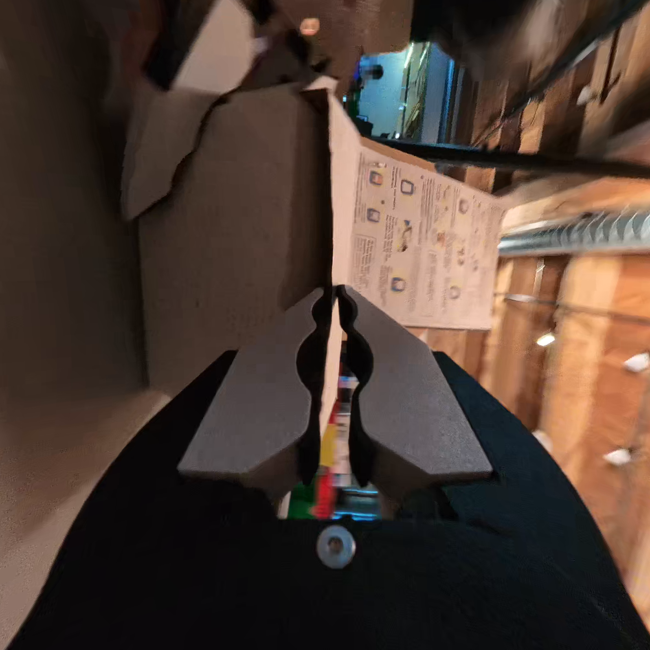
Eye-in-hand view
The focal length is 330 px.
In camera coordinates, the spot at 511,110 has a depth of 437 centimeters.
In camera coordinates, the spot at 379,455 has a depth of 7 centimeters.
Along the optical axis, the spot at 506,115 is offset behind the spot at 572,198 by 164 centimeters.
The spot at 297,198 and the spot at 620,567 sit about 431 centimeters from each other.
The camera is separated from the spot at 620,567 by 282 centimeters.
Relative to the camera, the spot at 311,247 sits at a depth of 14 centimeters.
